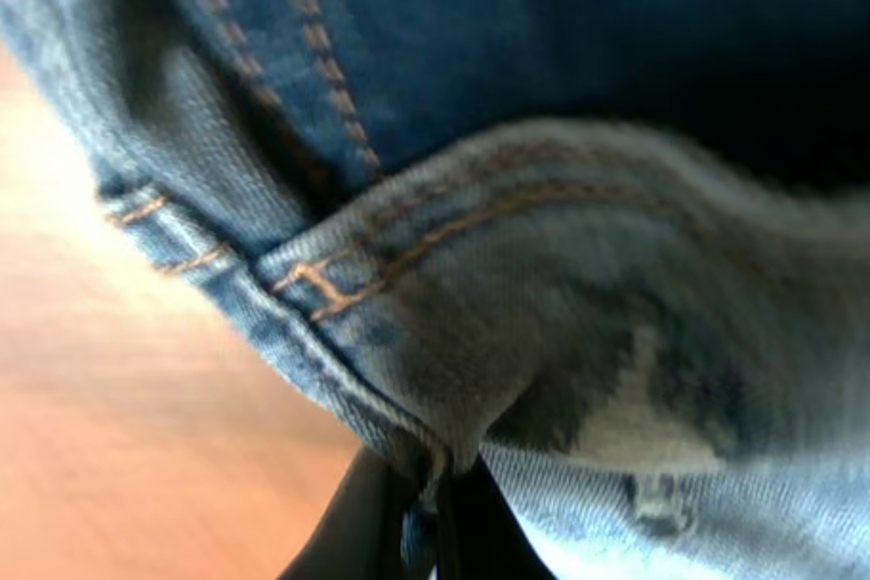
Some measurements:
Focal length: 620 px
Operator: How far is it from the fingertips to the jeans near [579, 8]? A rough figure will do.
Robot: 0.07 m.
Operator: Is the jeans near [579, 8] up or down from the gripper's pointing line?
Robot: Up.
